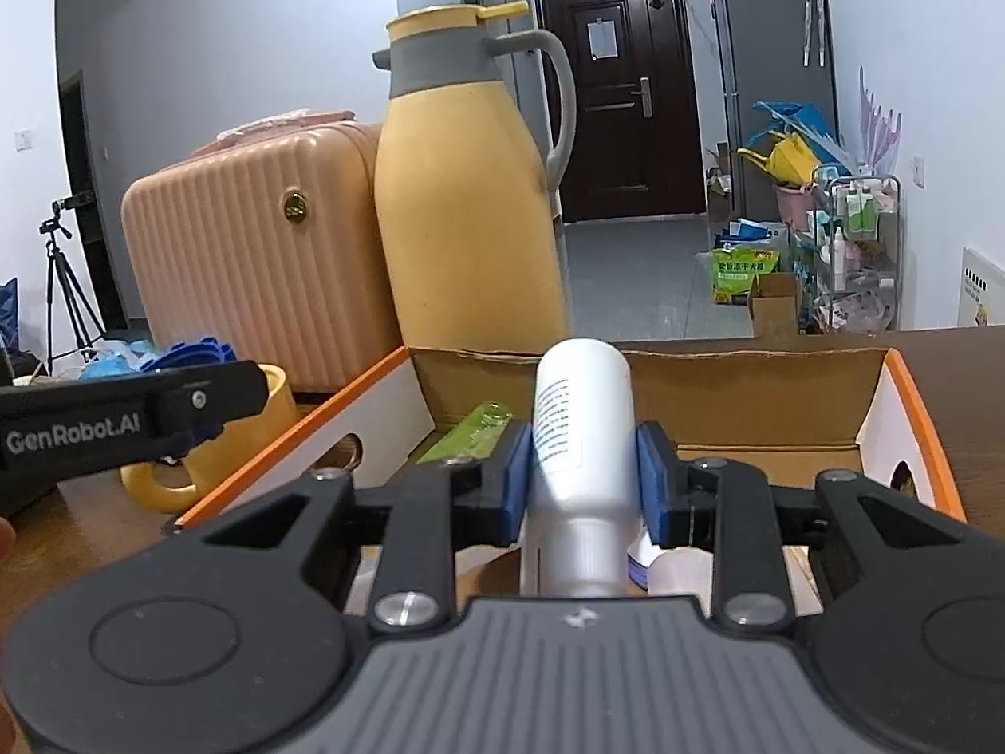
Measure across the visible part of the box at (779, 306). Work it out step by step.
Actual span ≈ 19.0 cm
Endpoints: (747, 303), (800, 308)
Span in the image = √((800 − 747)² + (308 − 303)²) = 53 px
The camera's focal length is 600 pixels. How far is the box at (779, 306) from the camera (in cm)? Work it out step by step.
Depth = focal length × actual span ÷ span in the image = 600 × 19.0 ÷ 53 = 215.1 cm
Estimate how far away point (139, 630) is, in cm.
4.1
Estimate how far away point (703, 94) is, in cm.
415.9
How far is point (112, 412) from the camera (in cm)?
9.5
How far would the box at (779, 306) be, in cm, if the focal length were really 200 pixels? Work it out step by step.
Depth = focal length × actual span ÷ span in the image = 200 × 19.0 ÷ 53 = 71.7 cm
